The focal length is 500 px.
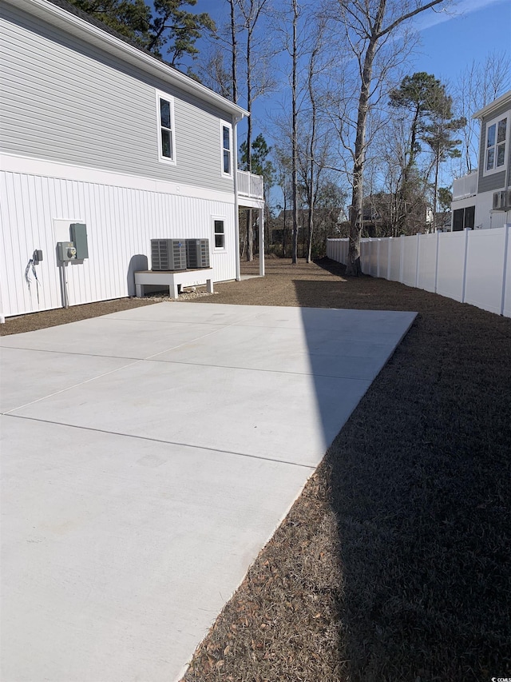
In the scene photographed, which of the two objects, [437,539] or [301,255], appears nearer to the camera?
[437,539]

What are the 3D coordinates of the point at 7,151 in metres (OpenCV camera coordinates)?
(-4.45, -3.40, 9.02)

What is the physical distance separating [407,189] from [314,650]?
29889mm

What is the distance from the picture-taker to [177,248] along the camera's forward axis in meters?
12.7

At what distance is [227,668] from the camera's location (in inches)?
69.7

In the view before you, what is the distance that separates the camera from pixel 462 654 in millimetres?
1792

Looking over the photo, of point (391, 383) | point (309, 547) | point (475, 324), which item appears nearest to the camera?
point (309, 547)

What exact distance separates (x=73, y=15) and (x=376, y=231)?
2779 cm

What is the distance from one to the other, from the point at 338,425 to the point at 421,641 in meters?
2.12

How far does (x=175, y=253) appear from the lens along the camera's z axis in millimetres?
12648

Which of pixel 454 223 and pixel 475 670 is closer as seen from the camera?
pixel 475 670

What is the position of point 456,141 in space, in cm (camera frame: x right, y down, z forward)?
(1278, -1266, 3200)

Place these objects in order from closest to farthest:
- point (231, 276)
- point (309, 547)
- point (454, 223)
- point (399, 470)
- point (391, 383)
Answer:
point (309, 547), point (399, 470), point (391, 383), point (231, 276), point (454, 223)

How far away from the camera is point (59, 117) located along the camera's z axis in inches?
403

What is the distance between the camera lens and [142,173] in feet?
42.0

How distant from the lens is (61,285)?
34.5 ft

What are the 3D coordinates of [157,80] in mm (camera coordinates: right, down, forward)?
(-2590, -6893, 13312)

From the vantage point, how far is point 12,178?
30.0 feet

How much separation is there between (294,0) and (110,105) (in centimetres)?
1815

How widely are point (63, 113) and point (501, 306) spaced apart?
368 inches

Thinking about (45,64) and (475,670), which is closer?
(475,670)

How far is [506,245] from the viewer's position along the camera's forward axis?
8.53m

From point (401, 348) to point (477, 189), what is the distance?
623 inches
